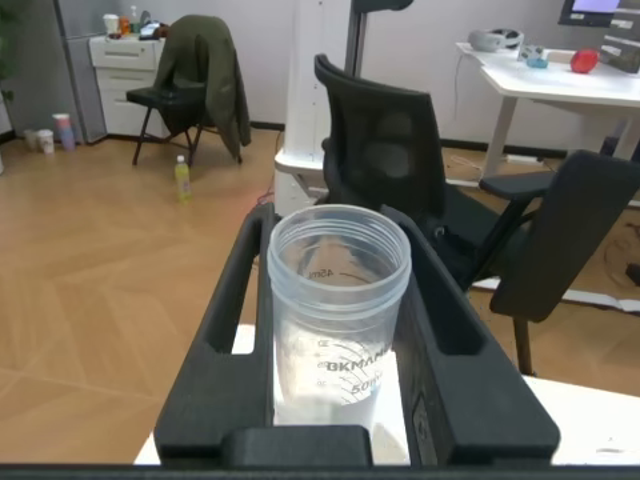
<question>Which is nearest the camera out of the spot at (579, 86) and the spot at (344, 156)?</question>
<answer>the spot at (344, 156)</answer>
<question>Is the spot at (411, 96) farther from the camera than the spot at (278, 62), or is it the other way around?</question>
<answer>the spot at (278, 62)</answer>
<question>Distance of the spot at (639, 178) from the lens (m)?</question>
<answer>0.79 m</answer>
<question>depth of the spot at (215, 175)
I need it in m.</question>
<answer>2.32 m</answer>
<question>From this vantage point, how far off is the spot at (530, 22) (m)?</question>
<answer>2.54 m</answer>
